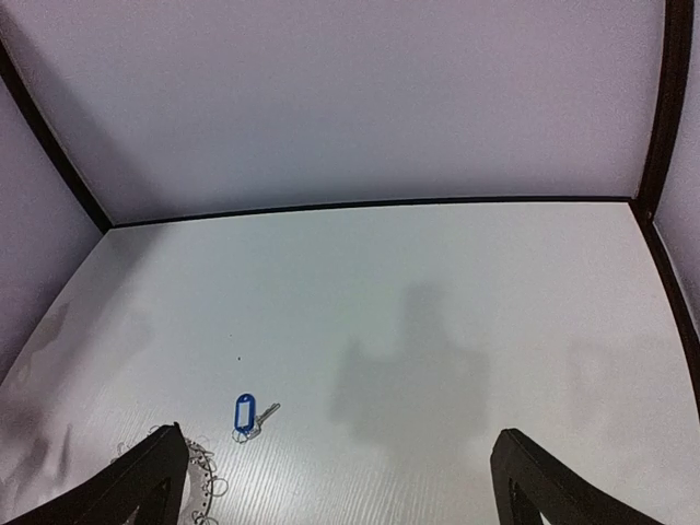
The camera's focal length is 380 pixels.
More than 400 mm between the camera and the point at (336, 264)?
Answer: yes
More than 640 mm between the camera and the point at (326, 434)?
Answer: no
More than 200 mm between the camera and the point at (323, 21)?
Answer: yes
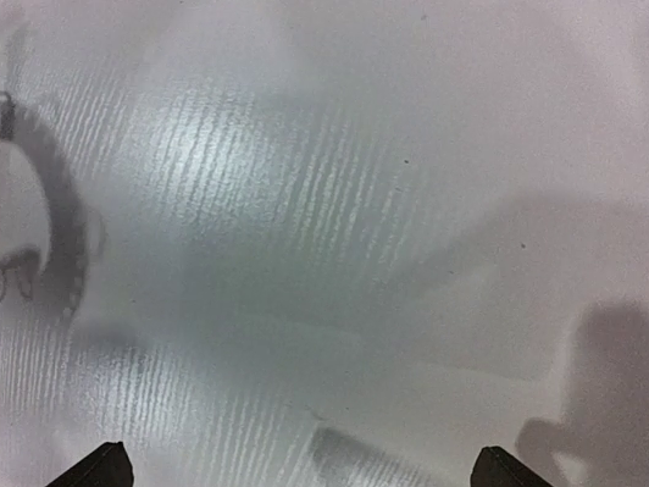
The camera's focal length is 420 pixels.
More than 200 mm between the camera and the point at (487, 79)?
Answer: no
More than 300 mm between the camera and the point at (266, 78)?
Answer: no
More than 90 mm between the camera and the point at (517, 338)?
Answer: yes
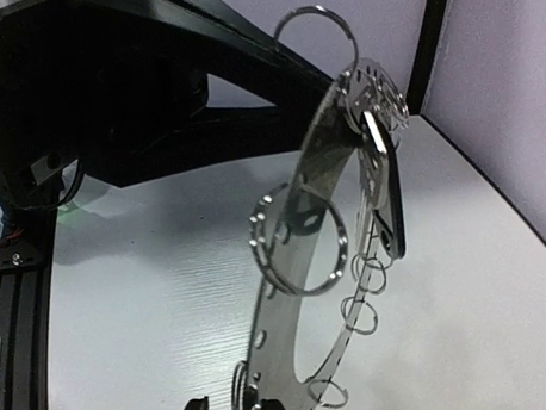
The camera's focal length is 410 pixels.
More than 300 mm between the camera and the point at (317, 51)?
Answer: yes
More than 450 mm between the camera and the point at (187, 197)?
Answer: yes
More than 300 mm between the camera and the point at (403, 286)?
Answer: yes
